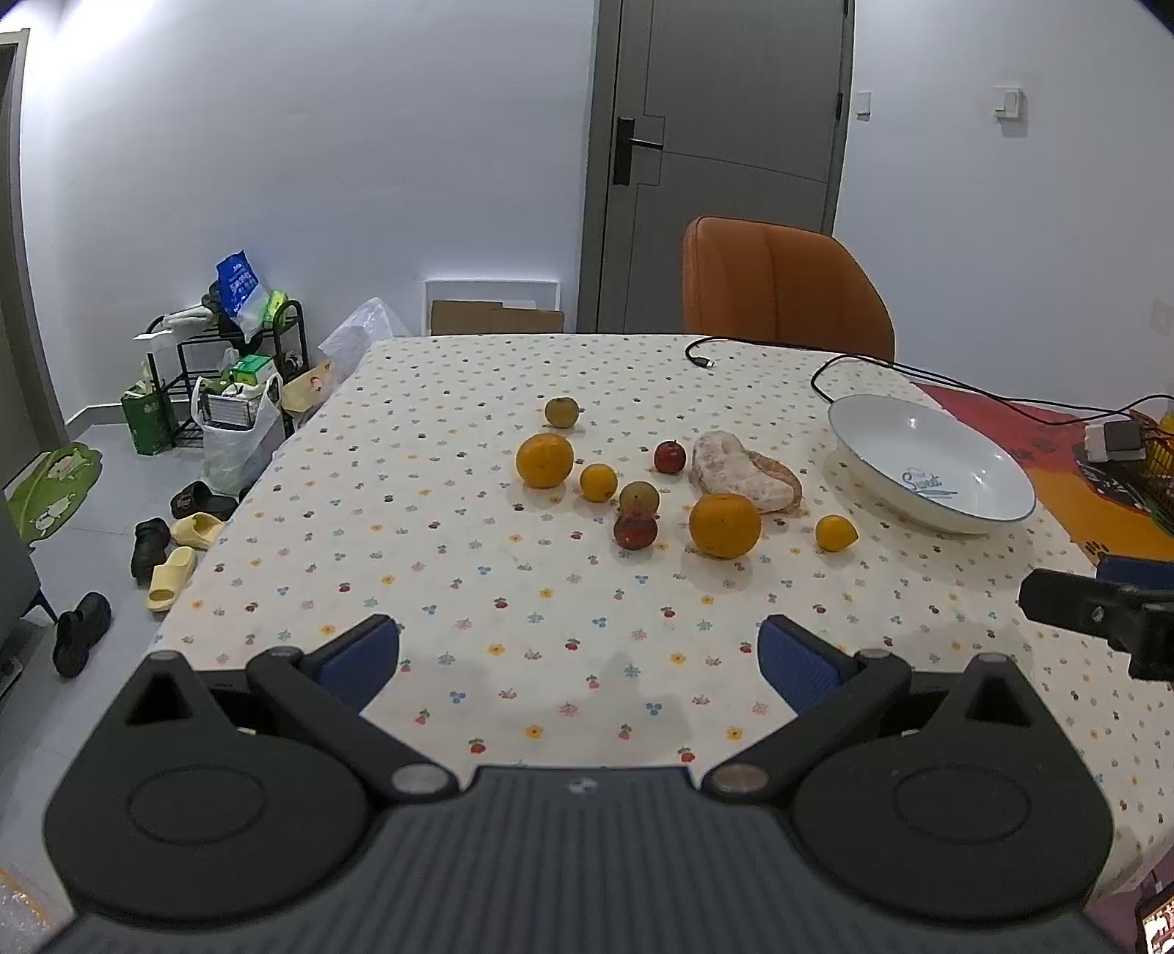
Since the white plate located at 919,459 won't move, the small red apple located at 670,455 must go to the right in the image to meet it.
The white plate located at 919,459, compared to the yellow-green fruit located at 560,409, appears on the right side in the image.
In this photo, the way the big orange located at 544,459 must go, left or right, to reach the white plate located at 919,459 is right.
